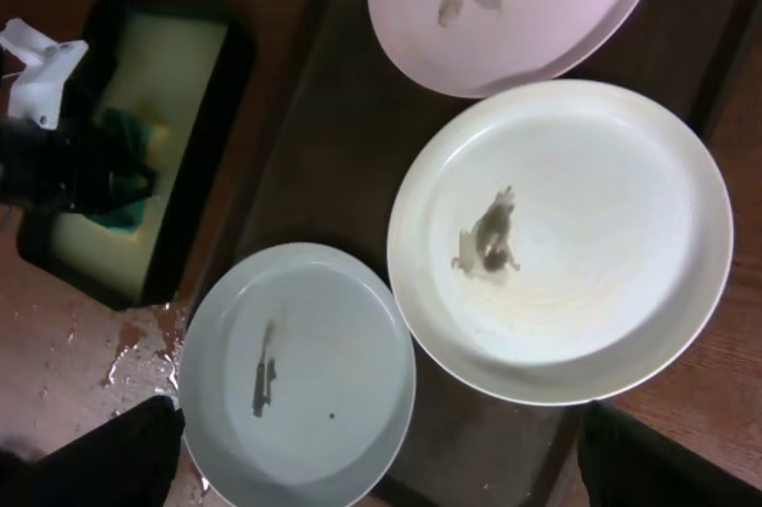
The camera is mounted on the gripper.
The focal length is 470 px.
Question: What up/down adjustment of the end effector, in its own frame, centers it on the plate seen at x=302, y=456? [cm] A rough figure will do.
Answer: down: 21 cm

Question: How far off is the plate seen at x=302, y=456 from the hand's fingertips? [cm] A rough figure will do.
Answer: 28 cm

